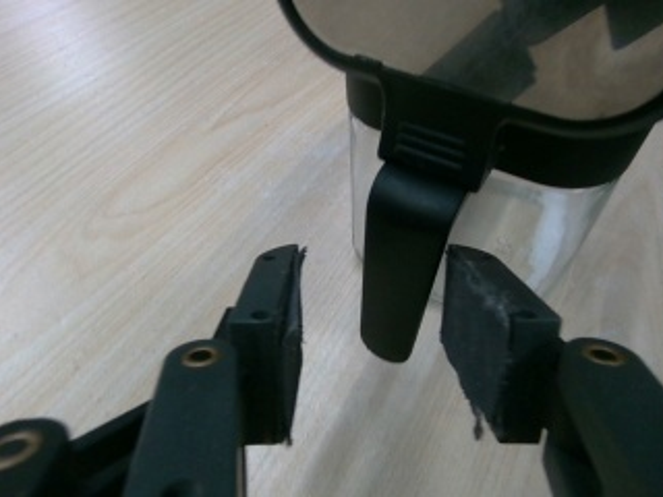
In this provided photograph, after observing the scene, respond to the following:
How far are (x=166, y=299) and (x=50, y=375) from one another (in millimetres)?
44

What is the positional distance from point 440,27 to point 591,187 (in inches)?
2.02

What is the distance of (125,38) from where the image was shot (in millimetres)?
306

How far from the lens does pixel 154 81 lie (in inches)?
10.52

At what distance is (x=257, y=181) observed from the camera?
0.206 meters

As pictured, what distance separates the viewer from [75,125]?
243 millimetres

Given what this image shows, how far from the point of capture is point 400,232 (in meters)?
0.095

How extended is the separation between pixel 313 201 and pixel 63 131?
0.148 metres

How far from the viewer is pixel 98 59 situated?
0.289m

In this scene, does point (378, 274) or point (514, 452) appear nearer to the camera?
point (378, 274)

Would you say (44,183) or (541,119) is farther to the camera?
(44,183)

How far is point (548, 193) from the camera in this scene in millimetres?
108

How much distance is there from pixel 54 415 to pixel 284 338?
10.6 cm

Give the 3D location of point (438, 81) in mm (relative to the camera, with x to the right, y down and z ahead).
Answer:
(20, -32, 85)

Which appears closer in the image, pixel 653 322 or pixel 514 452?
pixel 514 452

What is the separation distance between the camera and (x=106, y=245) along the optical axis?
186 millimetres

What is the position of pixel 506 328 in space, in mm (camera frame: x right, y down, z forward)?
(27, 12, 70)

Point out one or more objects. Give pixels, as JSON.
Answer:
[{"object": "clear jar", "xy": [529, 222]}]
